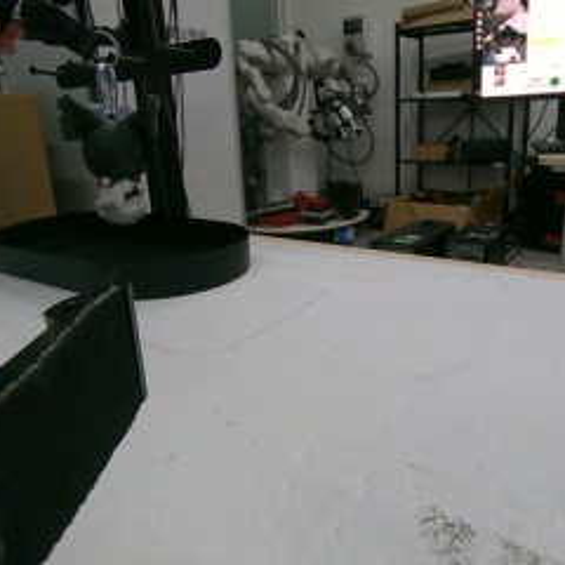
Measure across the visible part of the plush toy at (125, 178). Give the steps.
Real size ≈ 11.3 cm
Edges: (99, 107), (140, 217)
Size in pixels = √((140 − 99)² + (217 − 107)²) = 117 px
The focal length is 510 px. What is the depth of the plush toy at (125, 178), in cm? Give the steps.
Depth = focal length × real size ÷ size in pixels = 510 × 11.3 ÷ 117 = 49.3 cm
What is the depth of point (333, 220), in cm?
274.9
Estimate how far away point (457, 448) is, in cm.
21.2
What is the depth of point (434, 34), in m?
2.806
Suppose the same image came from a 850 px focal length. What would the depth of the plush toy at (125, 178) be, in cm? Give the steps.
Depth = focal length × real size ÷ size in pixels = 850 × 11.3 ÷ 117 = 82.1 cm
